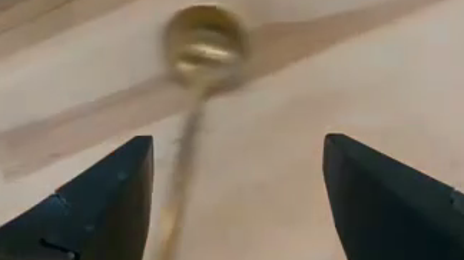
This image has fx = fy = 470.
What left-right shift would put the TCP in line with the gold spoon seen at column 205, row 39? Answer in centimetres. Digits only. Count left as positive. 0.8
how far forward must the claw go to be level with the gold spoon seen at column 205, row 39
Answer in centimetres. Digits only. 10.9
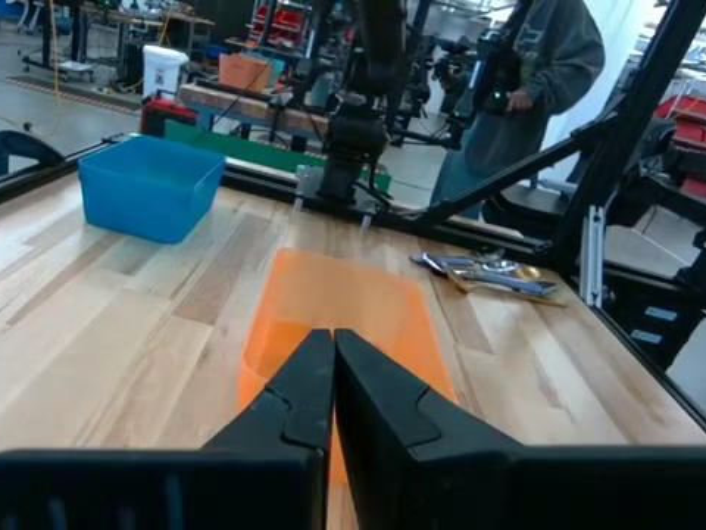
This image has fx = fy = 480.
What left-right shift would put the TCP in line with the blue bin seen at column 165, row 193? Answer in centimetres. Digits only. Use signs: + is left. 14.1
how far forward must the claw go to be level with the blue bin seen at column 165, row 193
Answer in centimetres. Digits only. 39.1
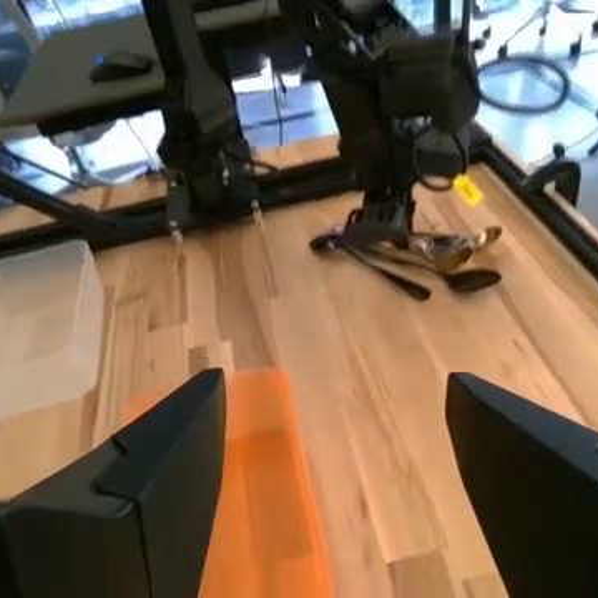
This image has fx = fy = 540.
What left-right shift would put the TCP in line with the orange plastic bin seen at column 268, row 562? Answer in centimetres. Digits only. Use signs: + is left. 3.3
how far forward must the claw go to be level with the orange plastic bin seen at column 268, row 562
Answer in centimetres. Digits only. 18.6
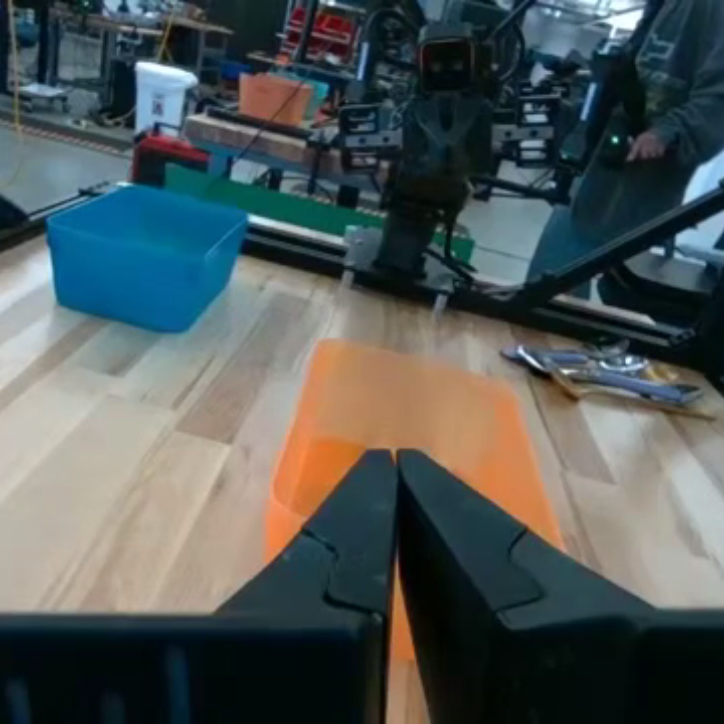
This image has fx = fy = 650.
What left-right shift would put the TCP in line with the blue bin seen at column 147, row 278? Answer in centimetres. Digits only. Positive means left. 15.7
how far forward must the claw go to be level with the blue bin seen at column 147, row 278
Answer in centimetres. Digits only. 39.5
